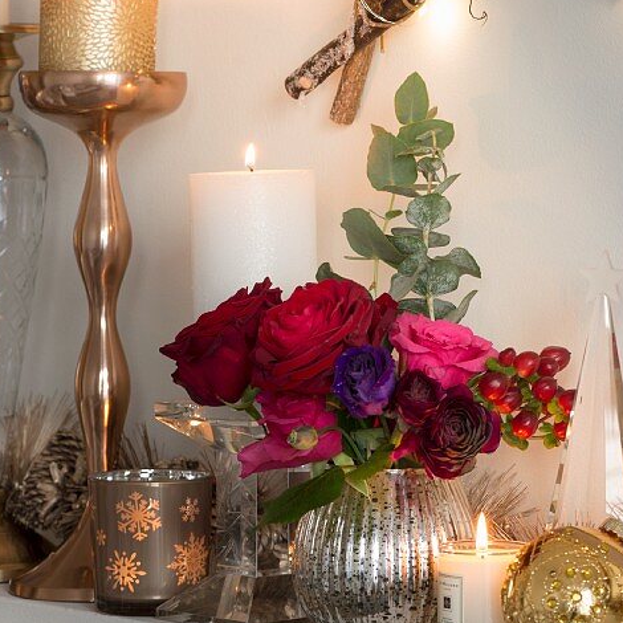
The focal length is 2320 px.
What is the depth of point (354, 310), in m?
1.25
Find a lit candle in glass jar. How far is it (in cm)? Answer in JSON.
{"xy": [475, 603], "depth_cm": 121.0}
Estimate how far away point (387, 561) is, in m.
1.24
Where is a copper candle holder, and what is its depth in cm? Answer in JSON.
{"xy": [104, 279], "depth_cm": 144.5}
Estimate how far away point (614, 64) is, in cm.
133.1
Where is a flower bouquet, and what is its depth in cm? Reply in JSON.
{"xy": [375, 345], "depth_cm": 125.2}
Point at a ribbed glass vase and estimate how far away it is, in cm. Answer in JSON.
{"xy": [379, 560], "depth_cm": 123.8}
